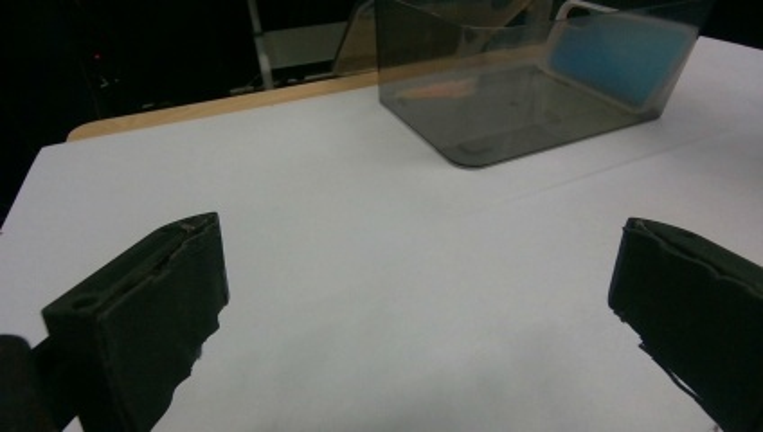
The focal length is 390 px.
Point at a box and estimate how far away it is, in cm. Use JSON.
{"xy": [515, 76], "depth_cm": 25.9}
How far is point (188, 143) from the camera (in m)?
0.342
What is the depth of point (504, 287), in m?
0.207
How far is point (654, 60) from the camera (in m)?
0.305
